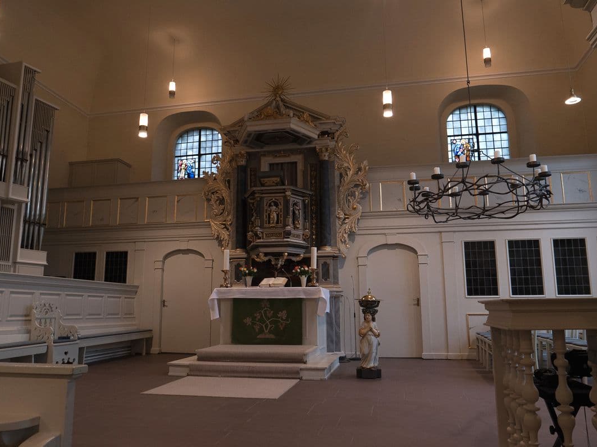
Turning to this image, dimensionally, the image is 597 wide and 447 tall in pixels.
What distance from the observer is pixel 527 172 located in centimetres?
1017

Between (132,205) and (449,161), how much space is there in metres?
7.78

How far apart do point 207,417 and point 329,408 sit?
1.30 m

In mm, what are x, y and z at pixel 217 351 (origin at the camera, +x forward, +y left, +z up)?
(7860, 1283, -2029)

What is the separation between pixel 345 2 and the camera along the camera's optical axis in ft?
39.7

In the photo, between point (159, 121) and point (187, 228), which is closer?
point (187, 228)

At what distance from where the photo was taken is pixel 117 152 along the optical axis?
45.4 feet

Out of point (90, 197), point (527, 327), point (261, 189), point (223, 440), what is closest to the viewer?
point (527, 327)

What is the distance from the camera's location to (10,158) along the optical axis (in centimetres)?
937

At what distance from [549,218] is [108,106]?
1161cm

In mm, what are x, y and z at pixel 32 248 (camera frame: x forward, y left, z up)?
(9931, 5362, -501)

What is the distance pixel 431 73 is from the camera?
41.2 feet

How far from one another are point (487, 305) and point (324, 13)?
11001mm

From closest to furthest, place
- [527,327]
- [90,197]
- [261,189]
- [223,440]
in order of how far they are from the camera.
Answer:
[527,327] → [223,440] → [261,189] → [90,197]

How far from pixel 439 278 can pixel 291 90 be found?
622 centimetres

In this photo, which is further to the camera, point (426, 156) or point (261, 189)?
point (426, 156)

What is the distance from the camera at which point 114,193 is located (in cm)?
1188

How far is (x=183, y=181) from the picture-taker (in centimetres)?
1156

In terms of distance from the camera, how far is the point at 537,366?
7.38 m

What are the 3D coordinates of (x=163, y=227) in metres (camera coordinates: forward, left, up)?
(11.55, 3.14, -0.10)

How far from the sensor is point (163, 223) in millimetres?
11535

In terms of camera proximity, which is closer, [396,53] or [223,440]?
[223,440]

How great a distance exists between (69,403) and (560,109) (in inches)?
491
